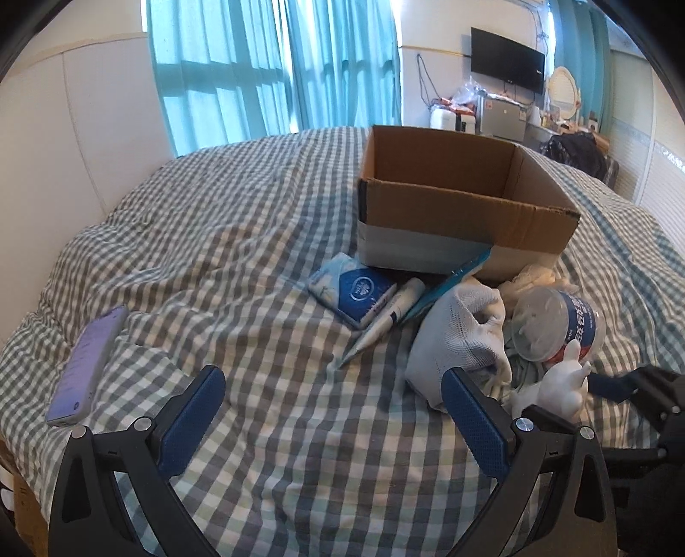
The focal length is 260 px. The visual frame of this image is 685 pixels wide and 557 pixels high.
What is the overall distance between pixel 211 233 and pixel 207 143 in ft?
2.99

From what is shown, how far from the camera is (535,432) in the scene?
0.05 m

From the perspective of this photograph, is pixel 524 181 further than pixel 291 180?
No

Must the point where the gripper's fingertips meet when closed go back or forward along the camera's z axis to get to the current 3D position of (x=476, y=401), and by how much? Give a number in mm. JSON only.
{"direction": "back", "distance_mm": 53}

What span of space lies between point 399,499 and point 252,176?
0.52 m

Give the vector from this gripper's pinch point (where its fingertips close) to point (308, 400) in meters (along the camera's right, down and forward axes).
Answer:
(-0.018, 0.045, 0.055)

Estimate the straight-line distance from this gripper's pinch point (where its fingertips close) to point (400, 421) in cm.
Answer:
6.8

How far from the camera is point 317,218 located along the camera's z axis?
1.143ft

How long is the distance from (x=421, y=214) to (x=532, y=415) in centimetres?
16.6

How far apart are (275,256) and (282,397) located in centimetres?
15.4

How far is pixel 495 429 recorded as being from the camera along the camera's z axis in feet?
0.20

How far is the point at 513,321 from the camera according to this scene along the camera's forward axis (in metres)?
0.19

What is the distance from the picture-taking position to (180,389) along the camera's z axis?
173 mm

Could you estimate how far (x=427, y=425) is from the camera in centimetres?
14.7

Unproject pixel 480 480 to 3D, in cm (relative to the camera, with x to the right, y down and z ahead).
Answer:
(9.0, 11.3, 11.1)

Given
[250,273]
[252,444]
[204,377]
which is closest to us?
[204,377]

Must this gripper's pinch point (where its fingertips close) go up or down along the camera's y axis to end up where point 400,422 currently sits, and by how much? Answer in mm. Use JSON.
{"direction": "down", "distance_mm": 47}

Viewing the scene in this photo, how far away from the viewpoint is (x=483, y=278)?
23.2 cm

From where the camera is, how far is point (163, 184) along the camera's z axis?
0.49 m

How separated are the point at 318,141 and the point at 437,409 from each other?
0.58m

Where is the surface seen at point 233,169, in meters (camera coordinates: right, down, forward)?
(-0.212, -0.265, 0.491)

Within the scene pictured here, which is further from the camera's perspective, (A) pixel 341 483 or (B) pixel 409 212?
(B) pixel 409 212

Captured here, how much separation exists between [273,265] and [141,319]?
15.6 cm

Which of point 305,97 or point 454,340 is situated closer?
point 454,340

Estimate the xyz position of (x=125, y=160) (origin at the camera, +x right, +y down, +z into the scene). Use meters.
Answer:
(-0.539, -0.346, 0.458)

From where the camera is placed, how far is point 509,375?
11.9 centimetres

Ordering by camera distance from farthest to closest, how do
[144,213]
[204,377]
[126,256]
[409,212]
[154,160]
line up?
[154,160], [144,213], [126,256], [409,212], [204,377]
